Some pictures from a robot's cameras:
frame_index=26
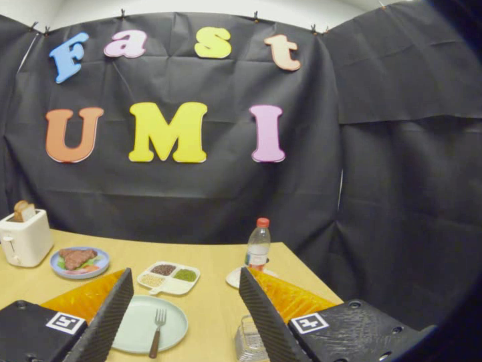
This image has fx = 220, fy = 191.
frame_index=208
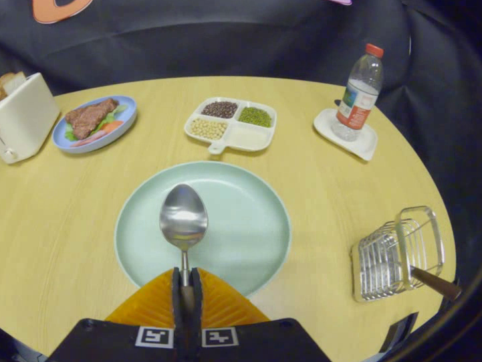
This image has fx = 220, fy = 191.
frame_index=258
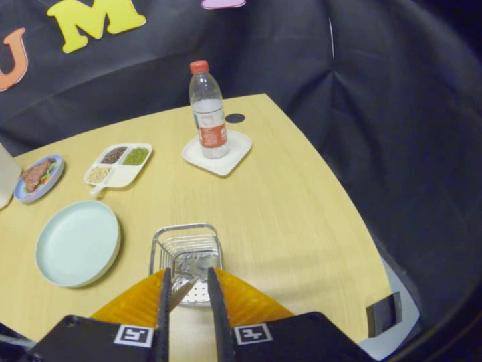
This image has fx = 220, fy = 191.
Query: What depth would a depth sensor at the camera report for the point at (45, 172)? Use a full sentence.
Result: The camera sees the point at (45, 172) at a depth of 17.3 inches.
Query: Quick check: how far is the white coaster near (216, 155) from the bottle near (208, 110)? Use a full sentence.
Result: The 3D distance between the white coaster near (216, 155) and the bottle near (208, 110) comes to 4.7 inches.
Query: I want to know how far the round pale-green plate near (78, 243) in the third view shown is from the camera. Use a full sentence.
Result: The range from the camera to the round pale-green plate near (78, 243) in the third view shown is 11.9 inches.
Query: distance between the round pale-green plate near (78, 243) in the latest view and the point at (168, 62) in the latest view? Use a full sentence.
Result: A straight line from the round pale-green plate near (78, 243) in the latest view to the point at (168, 62) in the latest view would be 29.6 inches long.
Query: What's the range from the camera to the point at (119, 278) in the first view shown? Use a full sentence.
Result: From where the picture was taken, the point at (119, 278) in the first view shown is about 4.3 inches away.
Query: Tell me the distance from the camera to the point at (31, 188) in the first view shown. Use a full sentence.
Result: The camera depth at the point at (31, 188) in the first view shown is 27.0 inches.
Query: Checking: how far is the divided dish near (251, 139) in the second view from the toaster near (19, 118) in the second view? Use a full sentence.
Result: The vector from the divided dish near (251, 139) in the second view to the toaster near (19, 118) in the second view has a length of 18.5 inches.
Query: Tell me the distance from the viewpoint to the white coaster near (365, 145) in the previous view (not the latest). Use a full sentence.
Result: The camera sees the white coaster near (365, 145) in the previous view (not the latest) at a depth of 15.5 inches.
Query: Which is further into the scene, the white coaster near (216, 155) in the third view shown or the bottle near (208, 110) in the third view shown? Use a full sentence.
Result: As for the white coaster near (216, 155) in the third view shown and the bottle near (208, 110) in the third view shown, the farther away is the white coaster.
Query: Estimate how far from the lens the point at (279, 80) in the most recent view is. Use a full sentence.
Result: From where the picture was taken, the point at (279, 80) in the most recent view is about 31.5 inches away.
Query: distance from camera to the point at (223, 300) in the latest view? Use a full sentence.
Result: The point at (223, 300) in the latest view sits 3.9 inches from the camera.
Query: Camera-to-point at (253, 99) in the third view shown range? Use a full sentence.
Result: The distance from the camera to the point at (253, 99) in the third view shown comes out to 27.1 inches.
